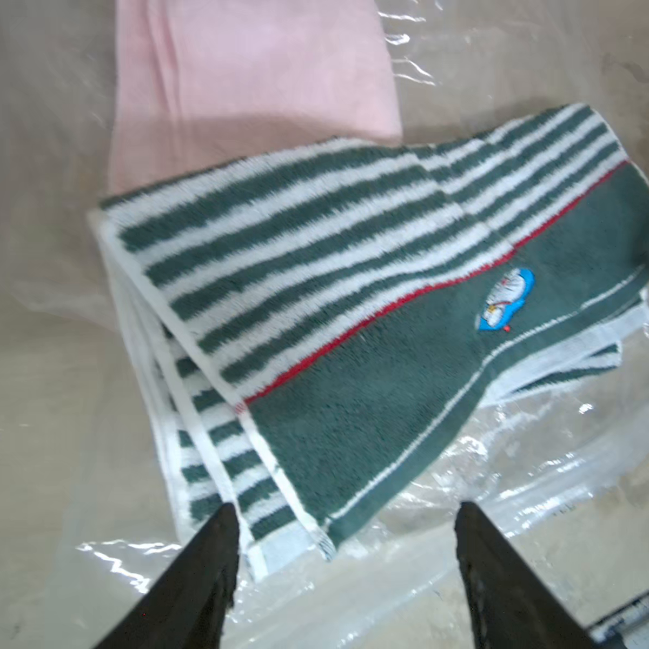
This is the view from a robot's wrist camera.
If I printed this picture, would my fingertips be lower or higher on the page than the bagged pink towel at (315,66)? The fingertips are lower in the picture.
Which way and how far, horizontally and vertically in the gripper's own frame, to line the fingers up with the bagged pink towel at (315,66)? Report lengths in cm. Move the gripper 2.3 cm left and 11.7 cm up.
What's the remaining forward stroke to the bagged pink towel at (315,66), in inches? 7.9 in ahead.
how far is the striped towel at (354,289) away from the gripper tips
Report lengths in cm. 10.6 cm.
